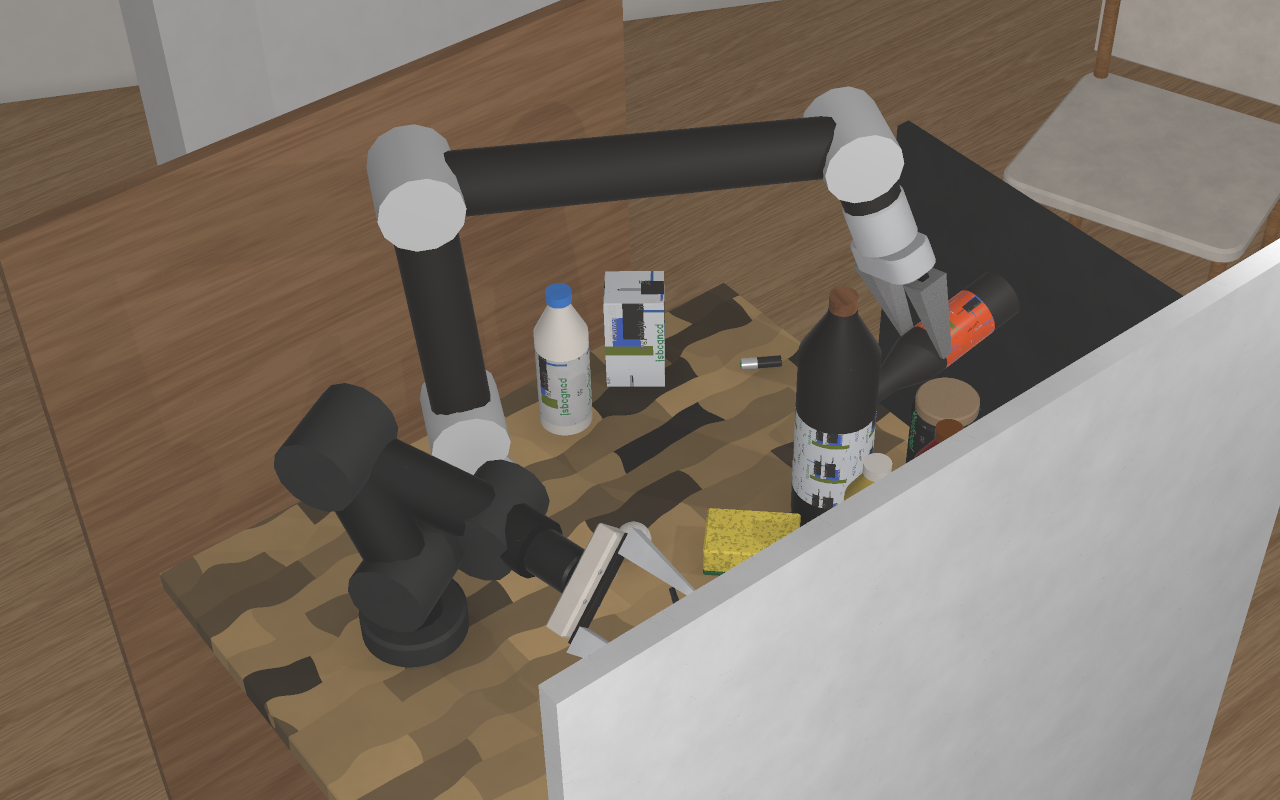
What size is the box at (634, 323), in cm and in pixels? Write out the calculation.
Real size ≈ 14.5 cm
Opposite edges: (634, 271), (634, 386)
Size in pixels = 386 − 271 = 115 px
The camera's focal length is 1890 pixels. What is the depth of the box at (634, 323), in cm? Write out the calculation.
Depth = focal length × real size / size in pixels = 1890 × 14.5 / 115 = 238.3 cm
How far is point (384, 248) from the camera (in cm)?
235.0
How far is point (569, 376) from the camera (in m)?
2.184
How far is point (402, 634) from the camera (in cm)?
198.0
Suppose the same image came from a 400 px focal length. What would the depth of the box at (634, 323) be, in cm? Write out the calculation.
Depth = focal length × real size / size in pixels = 400 × 14.5 / 115 = 50.4 cm
